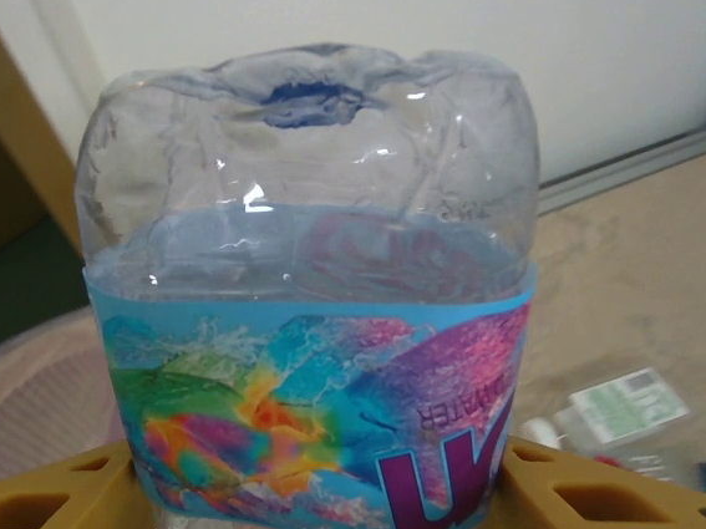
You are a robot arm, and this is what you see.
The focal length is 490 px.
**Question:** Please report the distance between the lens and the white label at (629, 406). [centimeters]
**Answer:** roughly 46.7 cm

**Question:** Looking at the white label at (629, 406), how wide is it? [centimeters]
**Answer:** roughly 5.6 cm

